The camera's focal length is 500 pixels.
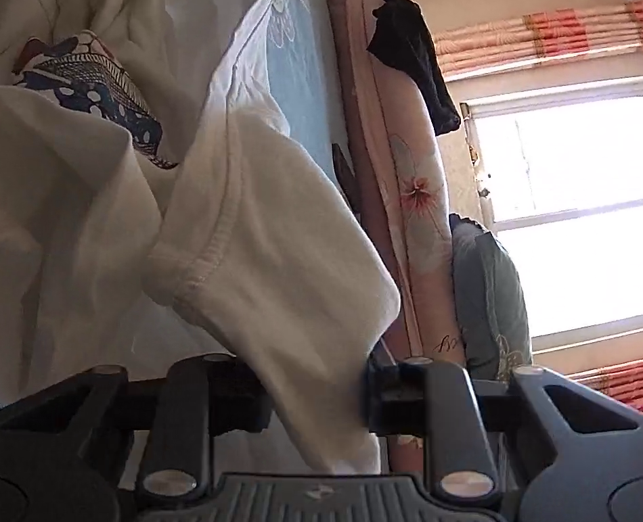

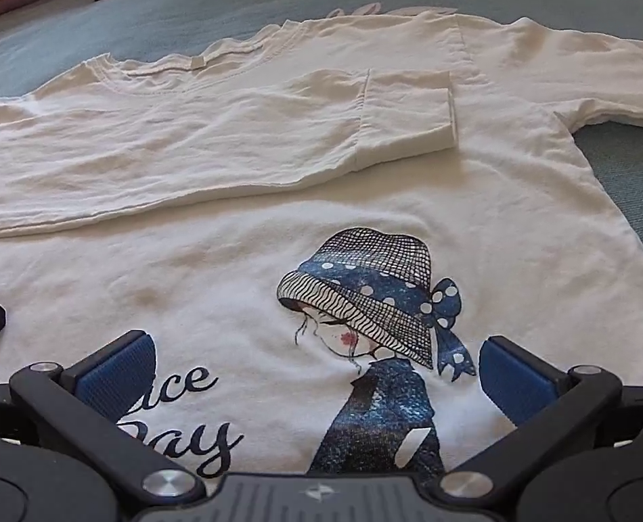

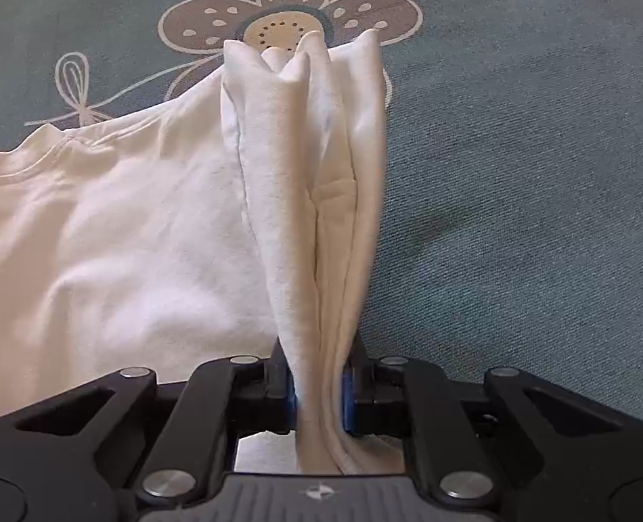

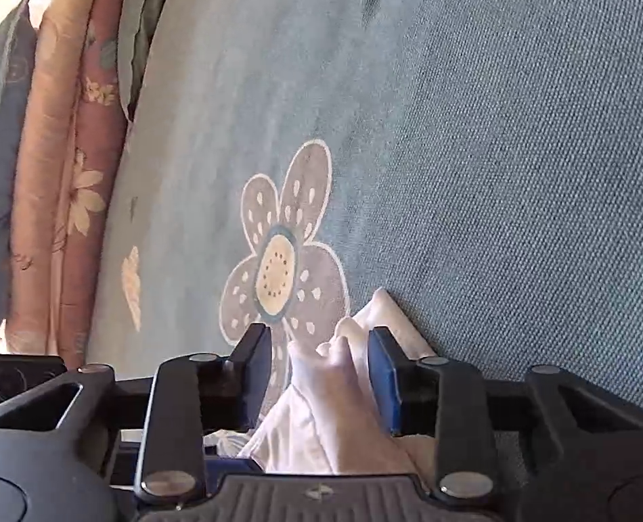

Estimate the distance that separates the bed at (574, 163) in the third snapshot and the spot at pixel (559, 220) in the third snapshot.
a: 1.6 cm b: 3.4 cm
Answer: b
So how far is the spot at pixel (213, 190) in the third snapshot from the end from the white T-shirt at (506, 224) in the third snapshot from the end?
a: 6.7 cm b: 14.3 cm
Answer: b
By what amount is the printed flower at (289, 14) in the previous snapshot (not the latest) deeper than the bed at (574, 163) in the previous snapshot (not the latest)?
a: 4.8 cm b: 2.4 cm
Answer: a
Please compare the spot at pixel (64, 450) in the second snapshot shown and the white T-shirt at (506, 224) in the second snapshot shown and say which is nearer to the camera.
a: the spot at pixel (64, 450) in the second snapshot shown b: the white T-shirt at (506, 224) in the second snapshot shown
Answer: a
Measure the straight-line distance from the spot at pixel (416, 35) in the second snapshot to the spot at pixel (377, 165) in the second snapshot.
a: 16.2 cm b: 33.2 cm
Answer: a
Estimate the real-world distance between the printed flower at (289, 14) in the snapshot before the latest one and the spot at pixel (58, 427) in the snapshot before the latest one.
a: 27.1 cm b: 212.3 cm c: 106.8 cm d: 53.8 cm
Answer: a
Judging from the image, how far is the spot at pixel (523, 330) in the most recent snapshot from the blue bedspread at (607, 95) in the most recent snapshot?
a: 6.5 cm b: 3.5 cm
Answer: a
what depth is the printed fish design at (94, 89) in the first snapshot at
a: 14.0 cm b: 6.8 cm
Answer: a
